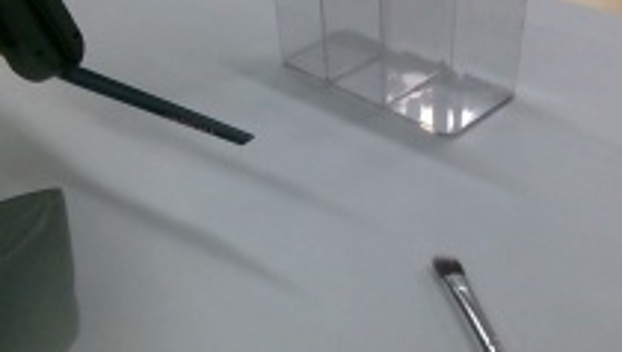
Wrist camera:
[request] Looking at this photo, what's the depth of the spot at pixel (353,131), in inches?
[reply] That's 12.3 inches.
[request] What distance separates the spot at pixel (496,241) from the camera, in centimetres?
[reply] That's 24.5 centimetres.
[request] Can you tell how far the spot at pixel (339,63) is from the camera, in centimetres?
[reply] 33.4 centimetres from the camera.
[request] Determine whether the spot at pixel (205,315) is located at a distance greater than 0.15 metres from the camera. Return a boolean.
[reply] True
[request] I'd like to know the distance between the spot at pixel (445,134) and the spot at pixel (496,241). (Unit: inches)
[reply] 2.9 inches or so.
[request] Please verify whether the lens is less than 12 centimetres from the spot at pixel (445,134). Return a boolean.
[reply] False
